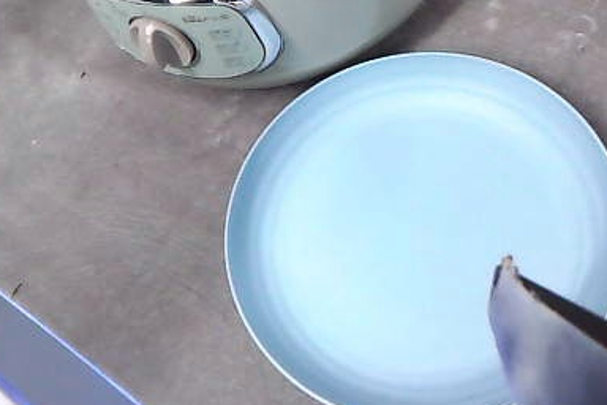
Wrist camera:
- What's the remaining forward stroke to the plate at pixel <416, 168> (centimeters)?
- Around 24.9 cm.
- Is the plate at pixel <416, 168> on the left or right of the gripper as seen in the photo?
- Right.
